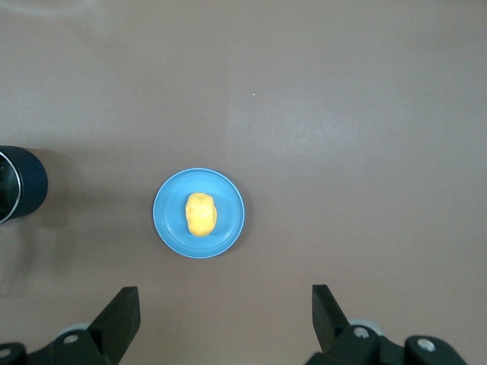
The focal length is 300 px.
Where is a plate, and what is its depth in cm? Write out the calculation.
Pixel: (208, 182)
Endpoints: (153, 213), (244, 213)
Size in pixels = 244 - 153 = 91 px
Actual size ≈ 20.0 cm
Depth = focal length · actual size / size in pixels = 300 · 20.0 / 91 = 65.9 cm
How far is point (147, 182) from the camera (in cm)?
65.7
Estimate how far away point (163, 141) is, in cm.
64.7
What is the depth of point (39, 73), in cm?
63.9
